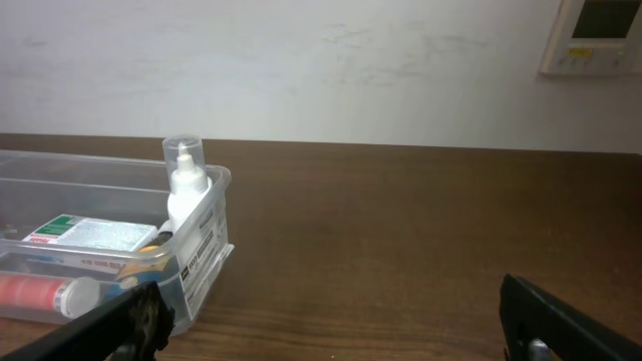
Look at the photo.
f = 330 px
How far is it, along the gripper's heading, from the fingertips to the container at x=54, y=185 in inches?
9.9 in
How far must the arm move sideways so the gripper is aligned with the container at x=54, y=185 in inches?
left 11.7 in
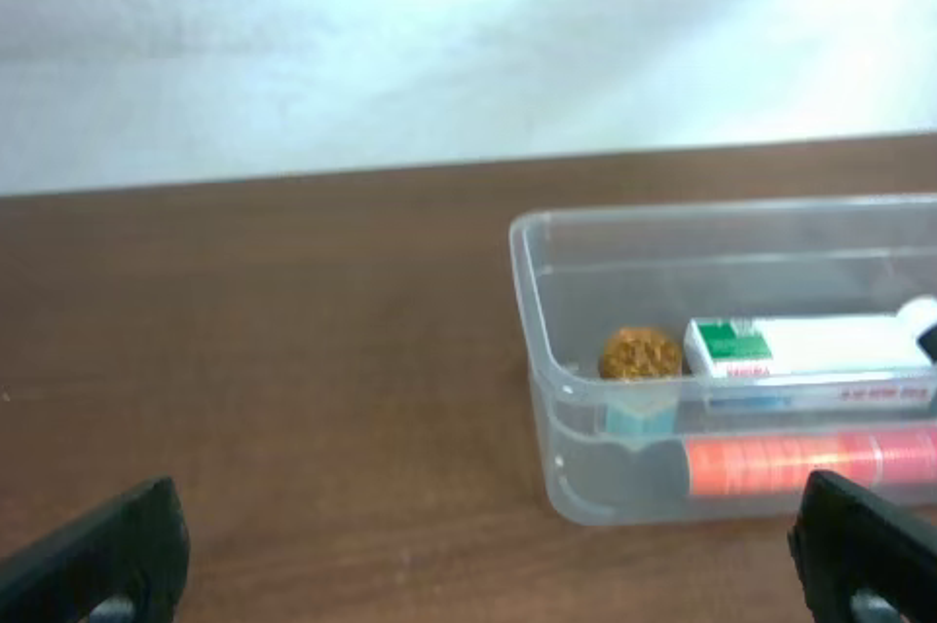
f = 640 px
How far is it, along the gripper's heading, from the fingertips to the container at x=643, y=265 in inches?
9.8 in
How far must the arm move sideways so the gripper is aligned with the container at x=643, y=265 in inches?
right 3.2 in
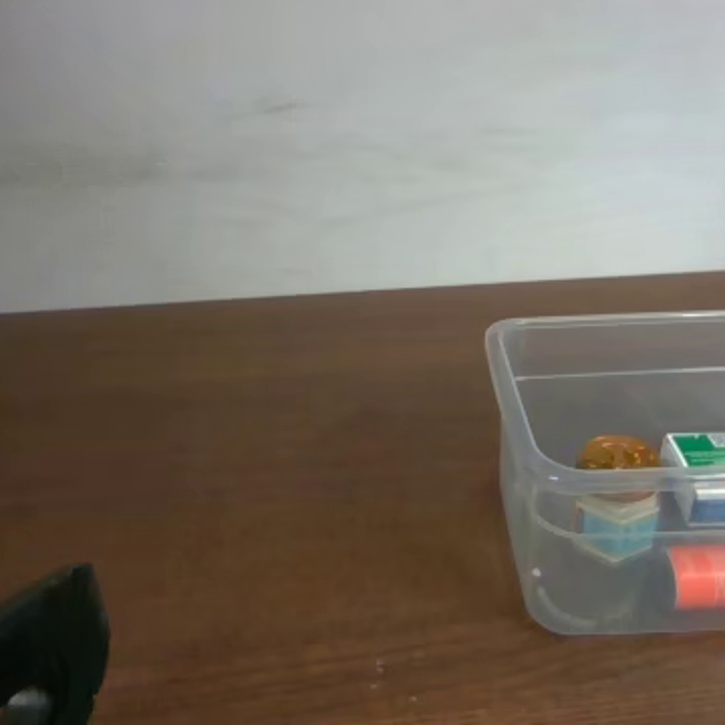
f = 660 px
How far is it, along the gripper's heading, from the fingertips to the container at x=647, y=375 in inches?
9.8 in
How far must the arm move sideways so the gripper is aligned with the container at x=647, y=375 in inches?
right 4.7 in
